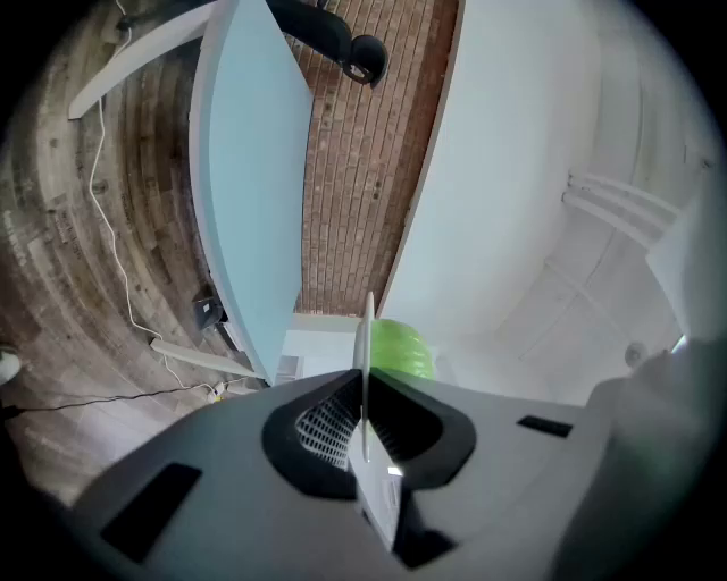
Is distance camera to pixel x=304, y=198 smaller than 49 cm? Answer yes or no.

no

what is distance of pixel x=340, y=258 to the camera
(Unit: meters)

1.181 m

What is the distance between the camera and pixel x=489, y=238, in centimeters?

104.3 cm

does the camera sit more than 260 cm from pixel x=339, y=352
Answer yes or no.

no

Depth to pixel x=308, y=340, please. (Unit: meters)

1.405 m

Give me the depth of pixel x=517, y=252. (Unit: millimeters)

1128 mm

